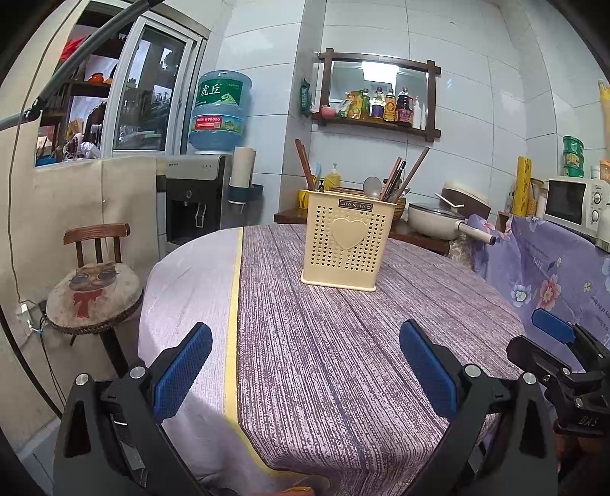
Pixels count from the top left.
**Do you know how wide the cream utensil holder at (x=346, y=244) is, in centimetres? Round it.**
13 centimetres

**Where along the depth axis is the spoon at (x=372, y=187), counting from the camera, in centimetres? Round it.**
39 centimetres

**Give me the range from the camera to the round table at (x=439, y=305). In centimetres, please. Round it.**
36 centimetres

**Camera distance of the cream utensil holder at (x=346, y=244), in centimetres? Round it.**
37 centimetres

